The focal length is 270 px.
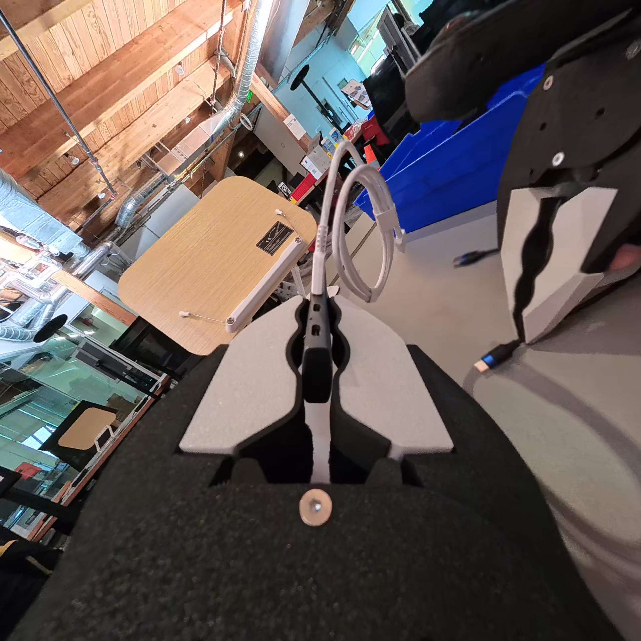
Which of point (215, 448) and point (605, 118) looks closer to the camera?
point (215, 448)

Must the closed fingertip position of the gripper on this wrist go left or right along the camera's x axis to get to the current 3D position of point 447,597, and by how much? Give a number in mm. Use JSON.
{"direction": "right", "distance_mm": 20}

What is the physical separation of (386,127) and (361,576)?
3.231m

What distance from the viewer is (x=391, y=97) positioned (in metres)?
2.511

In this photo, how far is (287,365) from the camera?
0.085 m

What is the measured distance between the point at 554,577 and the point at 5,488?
39.58 inches

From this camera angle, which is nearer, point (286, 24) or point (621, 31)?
point (621, 31)

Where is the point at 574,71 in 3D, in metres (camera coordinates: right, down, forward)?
(0.126, -0.124, 0.134)

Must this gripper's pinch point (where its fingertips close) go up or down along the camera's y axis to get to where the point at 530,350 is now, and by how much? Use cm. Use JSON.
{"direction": "down", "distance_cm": 3.1}

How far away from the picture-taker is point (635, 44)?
0.110 metres

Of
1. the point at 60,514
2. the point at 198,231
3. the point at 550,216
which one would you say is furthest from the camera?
the point at 60,514

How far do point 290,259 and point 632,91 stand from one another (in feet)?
1.373

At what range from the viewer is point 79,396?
496.4 centimetres

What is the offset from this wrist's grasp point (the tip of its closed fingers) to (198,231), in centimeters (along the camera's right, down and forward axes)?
(-23.0, -15.9, 36.8)

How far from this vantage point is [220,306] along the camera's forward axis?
1.528ft

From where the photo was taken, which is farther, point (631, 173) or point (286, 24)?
point (286, 24)

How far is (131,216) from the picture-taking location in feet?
15.940

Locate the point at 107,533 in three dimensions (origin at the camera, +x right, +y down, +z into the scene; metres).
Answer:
(-0.039, 0.039, 0.049)

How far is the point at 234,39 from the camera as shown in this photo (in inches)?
177.88

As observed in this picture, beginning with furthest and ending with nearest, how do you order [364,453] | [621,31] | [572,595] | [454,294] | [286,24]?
[286,24]
[454,294]
[621,31]
[364,453]
[572,595]

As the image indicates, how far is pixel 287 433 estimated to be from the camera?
7.0 cm

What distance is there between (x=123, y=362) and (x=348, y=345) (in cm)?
201.5

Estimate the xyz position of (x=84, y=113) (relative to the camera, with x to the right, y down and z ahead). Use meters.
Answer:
(-2.782, -2.444, 3.168)

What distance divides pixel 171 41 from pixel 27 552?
5.261 metres

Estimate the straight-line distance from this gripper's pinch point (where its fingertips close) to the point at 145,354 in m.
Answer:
1.863

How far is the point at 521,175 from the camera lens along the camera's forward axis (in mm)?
172

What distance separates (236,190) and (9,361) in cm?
622.5
